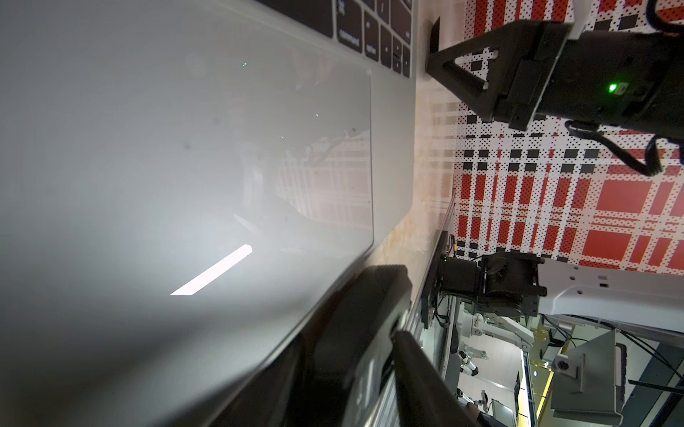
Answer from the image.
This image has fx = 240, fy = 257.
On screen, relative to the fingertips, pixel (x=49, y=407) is lower.
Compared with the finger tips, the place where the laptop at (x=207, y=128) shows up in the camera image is higher.
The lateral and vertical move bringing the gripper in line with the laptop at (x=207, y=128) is 3.0 cm left and 7.9 cm up.
